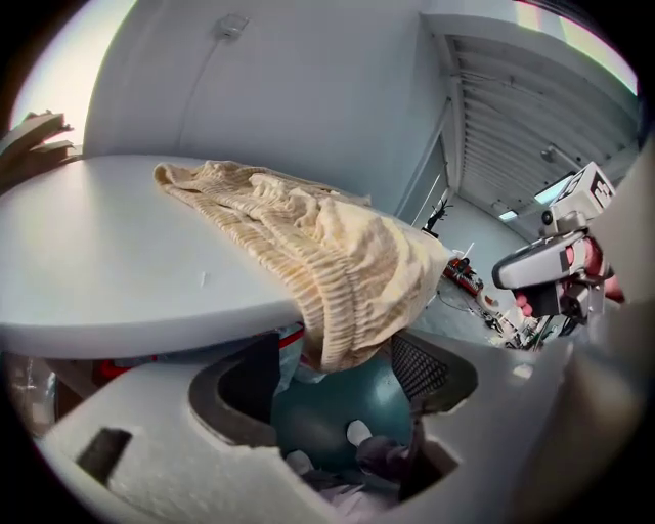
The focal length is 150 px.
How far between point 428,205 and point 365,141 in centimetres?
318.3

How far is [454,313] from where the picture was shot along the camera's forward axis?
2.484m

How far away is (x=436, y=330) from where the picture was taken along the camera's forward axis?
184.6 centimetres

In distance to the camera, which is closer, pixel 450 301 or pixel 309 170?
pixel 309 170

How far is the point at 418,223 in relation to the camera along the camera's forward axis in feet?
11.222

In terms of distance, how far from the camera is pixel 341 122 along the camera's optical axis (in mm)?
635

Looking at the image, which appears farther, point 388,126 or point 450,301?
point 450,301

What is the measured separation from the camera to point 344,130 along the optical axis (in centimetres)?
67.9

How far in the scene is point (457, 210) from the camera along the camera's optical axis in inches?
155.90

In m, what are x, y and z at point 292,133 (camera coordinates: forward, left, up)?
(0.533, 0.166, 0.533)

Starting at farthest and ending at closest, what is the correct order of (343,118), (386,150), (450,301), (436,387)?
(450,301) → (386,150) → (343,118) → (436,387)

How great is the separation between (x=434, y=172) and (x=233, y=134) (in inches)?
130.00

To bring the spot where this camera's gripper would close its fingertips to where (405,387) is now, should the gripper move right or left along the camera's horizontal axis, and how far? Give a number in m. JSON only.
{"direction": "right", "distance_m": 0.031}

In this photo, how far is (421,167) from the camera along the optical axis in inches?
58.65

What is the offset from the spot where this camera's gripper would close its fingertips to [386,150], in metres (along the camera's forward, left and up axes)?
(0.891, -0.410, 0.887)

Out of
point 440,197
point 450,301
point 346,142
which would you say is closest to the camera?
point 346,142

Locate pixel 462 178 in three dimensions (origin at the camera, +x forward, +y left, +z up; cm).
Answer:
(310.1, -347.7, 217.1)

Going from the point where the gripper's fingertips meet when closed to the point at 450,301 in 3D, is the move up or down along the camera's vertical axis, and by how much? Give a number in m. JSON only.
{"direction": "down", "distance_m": 0.889}

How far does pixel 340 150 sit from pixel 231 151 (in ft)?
1.830

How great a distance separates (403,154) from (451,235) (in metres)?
4.434

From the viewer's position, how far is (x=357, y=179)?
0.990 m

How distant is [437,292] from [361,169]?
3.315m

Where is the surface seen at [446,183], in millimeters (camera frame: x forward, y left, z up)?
(3462, -3208, 2128)

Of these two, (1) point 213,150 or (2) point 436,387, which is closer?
(2) point 436,387

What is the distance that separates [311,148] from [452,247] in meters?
5.413

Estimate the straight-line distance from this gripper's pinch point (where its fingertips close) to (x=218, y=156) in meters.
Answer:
0.662

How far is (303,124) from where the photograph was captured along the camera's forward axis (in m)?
0.535
